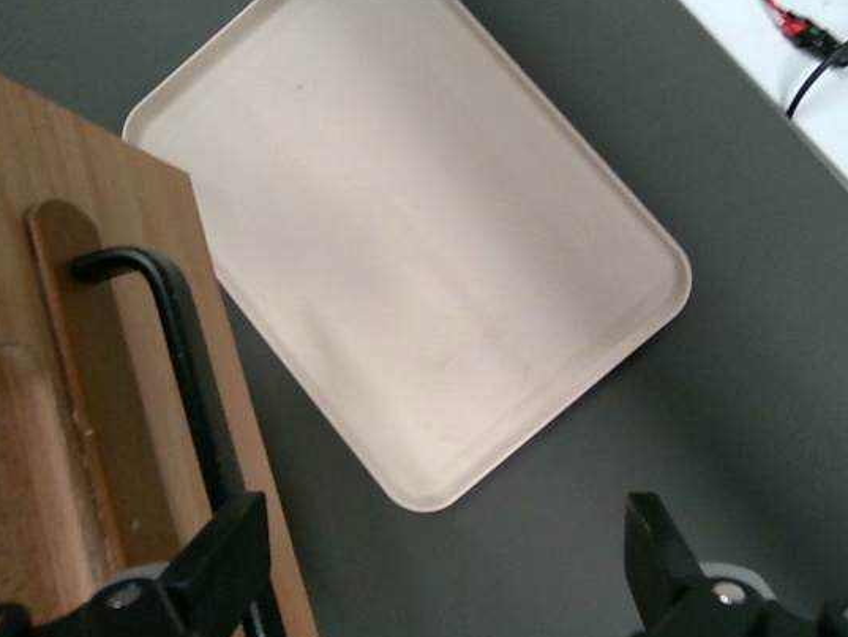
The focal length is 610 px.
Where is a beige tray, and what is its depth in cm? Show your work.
Location: (427, 242)
Endpoints: (237, 19), (564, 407)
Span in pixels = sqrt((564 - 237)^2 + (407 - 19)^2) = 507 px
Actual span: about 38.8 cm
Distance = focal length * actual span / span in pixels = 610 * 38.8 / 507 = 46.7 cm
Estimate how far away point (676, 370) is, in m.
0.43
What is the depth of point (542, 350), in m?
0.44
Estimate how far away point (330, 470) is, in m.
0.45
